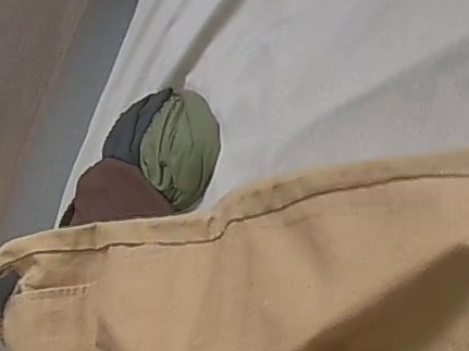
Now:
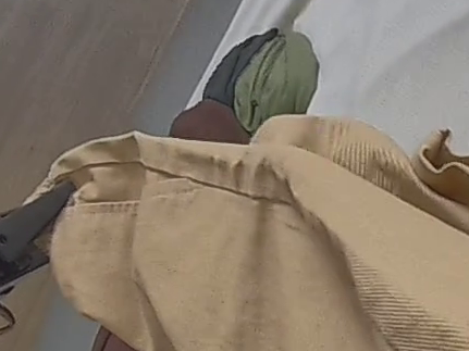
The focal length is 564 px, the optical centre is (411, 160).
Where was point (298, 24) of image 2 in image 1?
[190, 82]
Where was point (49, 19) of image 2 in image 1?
out of view
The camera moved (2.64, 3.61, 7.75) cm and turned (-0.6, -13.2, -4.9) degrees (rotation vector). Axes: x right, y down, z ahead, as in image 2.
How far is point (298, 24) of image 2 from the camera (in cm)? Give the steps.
Match in image 1: (190, 82)
Lens distortion: too large to triangulate
Estimated depth: about 64.5 cm
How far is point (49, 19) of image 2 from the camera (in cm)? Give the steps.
Match in image 1: out of view, so can't triangulate
Estimated depth: about 93.2 cm
